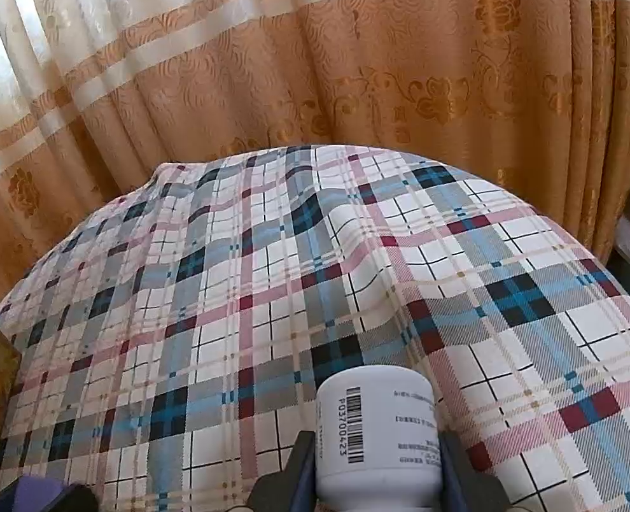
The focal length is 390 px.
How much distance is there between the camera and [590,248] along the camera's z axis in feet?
2.088

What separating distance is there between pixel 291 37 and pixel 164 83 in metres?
0.167

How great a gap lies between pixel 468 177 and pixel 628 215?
0.719 m

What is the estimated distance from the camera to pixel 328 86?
488 millimetres

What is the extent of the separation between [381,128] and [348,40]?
14.6cm

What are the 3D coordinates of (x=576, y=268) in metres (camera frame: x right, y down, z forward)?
(0.110, 0.000, 0.141)

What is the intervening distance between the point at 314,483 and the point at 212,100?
48.4cm

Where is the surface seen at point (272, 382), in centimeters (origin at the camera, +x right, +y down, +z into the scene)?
(-1.8, 5.1, 15.4)

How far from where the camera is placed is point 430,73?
1.733ft

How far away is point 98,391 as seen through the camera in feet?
0.610

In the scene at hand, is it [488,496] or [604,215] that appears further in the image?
[604,215]

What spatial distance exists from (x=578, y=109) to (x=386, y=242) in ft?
1.695

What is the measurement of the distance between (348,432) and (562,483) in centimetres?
6.6

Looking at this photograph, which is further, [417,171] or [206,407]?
[417,171]

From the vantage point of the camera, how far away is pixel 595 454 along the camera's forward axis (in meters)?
0.083

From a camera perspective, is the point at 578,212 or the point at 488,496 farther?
the point at 578,212

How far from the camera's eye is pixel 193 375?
17.2 cm

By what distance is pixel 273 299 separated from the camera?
0.632 feet

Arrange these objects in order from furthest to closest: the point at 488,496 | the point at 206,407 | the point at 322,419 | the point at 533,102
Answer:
1. the point at 533,102
2. the point at 206,407
3. the point at 322,419
4. the point at 488,496

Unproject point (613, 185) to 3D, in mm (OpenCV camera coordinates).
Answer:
(521, -160, 552)

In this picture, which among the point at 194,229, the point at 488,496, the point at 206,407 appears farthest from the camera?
the point at 194,229

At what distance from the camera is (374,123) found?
20.96 inches

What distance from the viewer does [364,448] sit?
85mm
